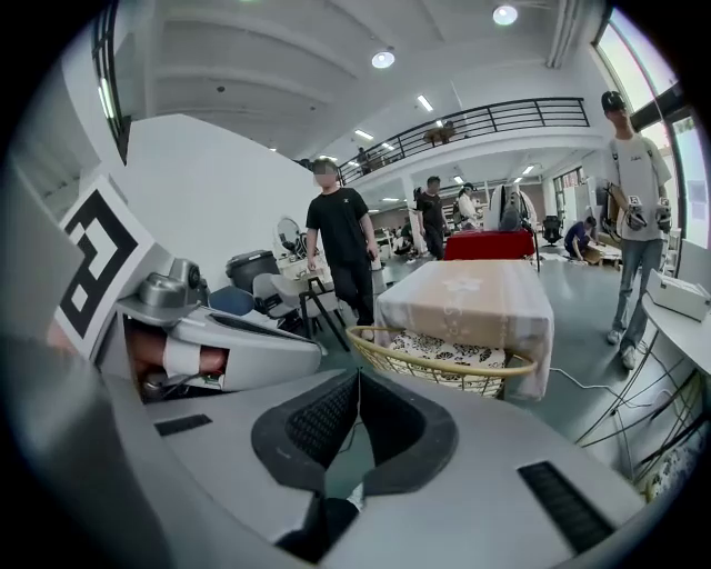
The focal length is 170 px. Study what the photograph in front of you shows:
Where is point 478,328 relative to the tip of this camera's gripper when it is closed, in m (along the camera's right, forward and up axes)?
(0.377, 0.342, -0.083)

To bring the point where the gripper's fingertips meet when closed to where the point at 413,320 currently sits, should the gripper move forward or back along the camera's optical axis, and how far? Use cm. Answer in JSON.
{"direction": "forward", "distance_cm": 50.5}

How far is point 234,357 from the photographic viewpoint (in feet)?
0.22

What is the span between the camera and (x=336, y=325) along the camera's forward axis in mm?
1926

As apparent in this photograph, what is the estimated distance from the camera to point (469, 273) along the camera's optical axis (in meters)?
0.72

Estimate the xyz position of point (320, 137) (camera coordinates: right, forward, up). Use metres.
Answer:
(-1.046, 3.658, 4.028)

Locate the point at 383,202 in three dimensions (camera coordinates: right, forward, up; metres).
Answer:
(0.842, 5.295, 2.758)

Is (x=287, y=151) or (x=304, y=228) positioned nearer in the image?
(x=304, y=228)

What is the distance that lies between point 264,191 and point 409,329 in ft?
9.43

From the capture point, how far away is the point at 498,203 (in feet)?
3.54

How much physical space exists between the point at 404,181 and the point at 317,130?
2.72 meters

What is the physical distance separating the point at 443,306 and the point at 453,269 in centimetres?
42.8

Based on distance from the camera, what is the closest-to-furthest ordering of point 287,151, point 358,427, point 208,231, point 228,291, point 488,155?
point 358,427, point 228,291, point 208,231, point 488,155, point 287,151

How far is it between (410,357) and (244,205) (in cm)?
275.1

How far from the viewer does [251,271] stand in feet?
5.32

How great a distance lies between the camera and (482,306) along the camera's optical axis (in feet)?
1.49

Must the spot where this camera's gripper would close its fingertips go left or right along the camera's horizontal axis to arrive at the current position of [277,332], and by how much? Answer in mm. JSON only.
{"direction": "left", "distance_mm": 68}

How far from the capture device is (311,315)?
1.31 meters

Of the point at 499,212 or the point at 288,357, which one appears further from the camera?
the point at 499,212

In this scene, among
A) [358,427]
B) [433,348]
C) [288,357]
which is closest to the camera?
[288,357]

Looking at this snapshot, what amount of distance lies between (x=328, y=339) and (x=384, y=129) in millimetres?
5385

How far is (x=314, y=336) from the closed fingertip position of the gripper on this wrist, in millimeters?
1831

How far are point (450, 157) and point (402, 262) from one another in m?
2.90

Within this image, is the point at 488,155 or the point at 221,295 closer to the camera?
the point at 221,295

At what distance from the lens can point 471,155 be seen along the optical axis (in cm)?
286.3

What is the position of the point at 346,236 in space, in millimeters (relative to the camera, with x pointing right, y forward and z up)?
(-108, 1392, 412)

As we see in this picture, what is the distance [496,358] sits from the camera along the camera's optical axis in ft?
1.36
